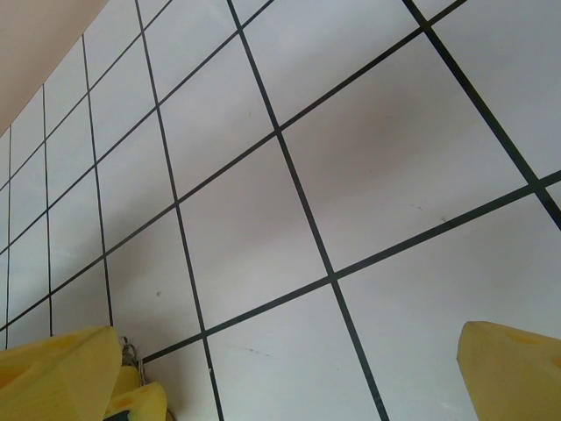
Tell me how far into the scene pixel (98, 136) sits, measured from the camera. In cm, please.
35.5 cm
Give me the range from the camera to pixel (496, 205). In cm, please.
14.9 cm
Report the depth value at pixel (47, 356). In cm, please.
7.2 cm
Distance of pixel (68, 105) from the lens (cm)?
40.9 cm
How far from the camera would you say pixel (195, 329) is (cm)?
23.2 cm
